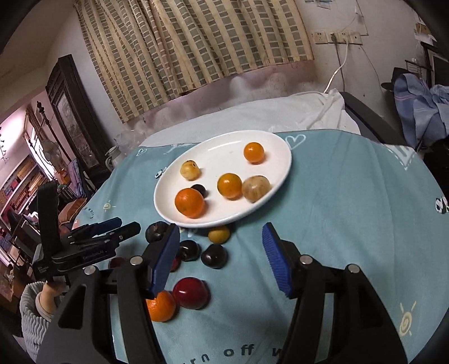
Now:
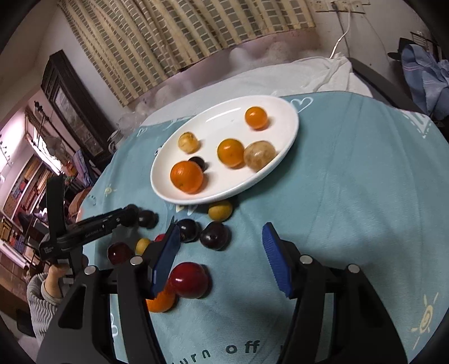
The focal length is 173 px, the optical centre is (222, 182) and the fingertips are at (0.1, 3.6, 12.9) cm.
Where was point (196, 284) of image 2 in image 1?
[196, 296]
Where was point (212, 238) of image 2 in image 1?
[211, 257]
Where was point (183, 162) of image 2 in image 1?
[187, 189]
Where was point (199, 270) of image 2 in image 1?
[199, 284]
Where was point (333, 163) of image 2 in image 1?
[320, 196]
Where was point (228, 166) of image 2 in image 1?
[227, 197]
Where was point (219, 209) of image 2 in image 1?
[218, 233]
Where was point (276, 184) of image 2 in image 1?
[269, 214]
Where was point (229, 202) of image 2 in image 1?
[227, 227]
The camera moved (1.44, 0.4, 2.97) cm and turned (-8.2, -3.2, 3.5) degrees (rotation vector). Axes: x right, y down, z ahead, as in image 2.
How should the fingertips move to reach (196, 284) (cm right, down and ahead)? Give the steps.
Same point in image 1: (196, 296)
Lens distortion: too large to triangulate
Depth ≈ 13.6 cm
Right of the camera ≈ -2.4 cm
Down from the camera ≈ 9.2 cm
Offset = (right, down, depth) - fingertips = (-2.4, 9.2, 13.6) - (0.1, 3.6, 12.9) = (-2.5, 5.6, 0.7) cm
Between the fingers? no
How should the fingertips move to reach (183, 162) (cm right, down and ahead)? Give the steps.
Same point in image 1: (187, 189)
Lens distortion: small
With the camera's turn undone = (187, 189) rotated by (8.2, 3.2, -3.5) degrees = (197, 166)
Shift in x = 197 - 183 = 14 px
Pixels from centre = 197 - 222 = -25 px
Depth = (focal length × move right - pixels from centre × move ahead) / shift = (173 × 1.44 - (-25) × 2.97) / 14 = (249.12 - (-74.25)) / 14 = 323.37 / 14 = 23.1 cm
Right of the camera ≈ -5.4 cm
Down from the camera ≈ -2.8 cm
Offset = (right, down, depth) - fingertips = (-5.4, -2.8, 23.1) - (0.1, 3.6, 12.9) = (-5.5, -6.4, 10.2) cm
Between the fingers? no
